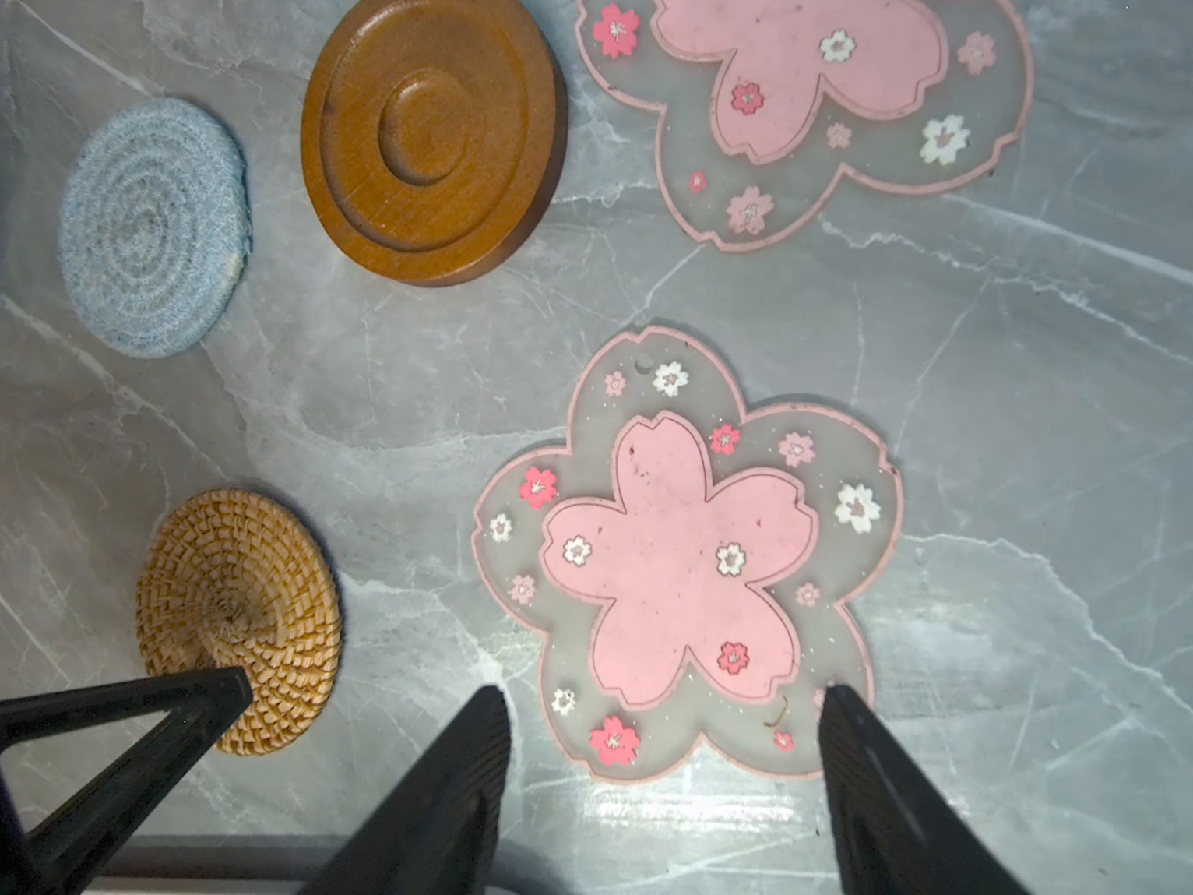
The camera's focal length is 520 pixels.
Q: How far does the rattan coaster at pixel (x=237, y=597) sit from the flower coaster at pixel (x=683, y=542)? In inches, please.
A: about 8 inches
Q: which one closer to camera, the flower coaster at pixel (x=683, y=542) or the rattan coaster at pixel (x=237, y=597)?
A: the flower coaster
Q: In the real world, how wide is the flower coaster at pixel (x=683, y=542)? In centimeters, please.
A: about 15 centimeters
